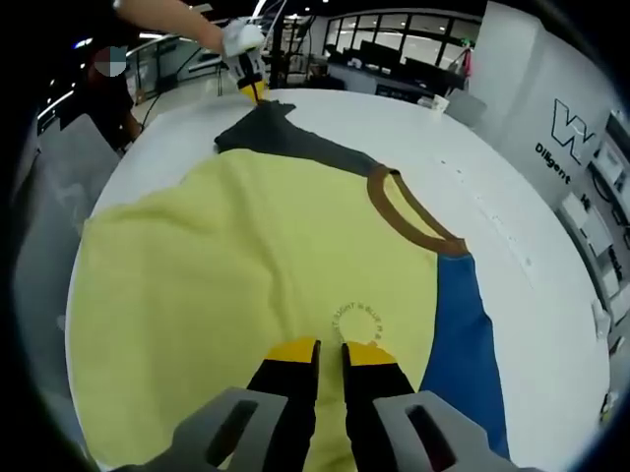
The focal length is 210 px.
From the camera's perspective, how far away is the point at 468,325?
0.137 metres

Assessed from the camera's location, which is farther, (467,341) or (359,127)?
(359,127)

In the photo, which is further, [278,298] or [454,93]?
[454,93]

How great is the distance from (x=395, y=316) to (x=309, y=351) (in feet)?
0.234

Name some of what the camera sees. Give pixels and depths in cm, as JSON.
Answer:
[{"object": "blue sleeve", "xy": [458, 344], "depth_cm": 12.7}, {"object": "collar", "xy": [409, 211], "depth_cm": 20.7}, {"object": "dark sleeve", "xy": [285, 138], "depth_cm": 27.1}]

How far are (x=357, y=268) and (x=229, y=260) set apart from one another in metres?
0.099

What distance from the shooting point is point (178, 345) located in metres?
0.103

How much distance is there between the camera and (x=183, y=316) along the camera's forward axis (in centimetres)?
11.6

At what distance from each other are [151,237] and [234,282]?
0.109 meters

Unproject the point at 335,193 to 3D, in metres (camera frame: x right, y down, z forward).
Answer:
(0.009, -0.053, 0.205)

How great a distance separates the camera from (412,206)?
215mm

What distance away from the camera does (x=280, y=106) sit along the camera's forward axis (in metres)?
0.367

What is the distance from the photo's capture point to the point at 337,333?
0.125 m

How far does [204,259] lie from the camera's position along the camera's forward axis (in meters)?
0.147

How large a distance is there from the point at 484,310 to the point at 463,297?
1.40 inches

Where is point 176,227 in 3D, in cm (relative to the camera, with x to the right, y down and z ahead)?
(-14.1, -1.7, 15.9)

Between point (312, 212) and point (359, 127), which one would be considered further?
point (359, 127)

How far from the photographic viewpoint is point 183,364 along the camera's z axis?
9.7cm
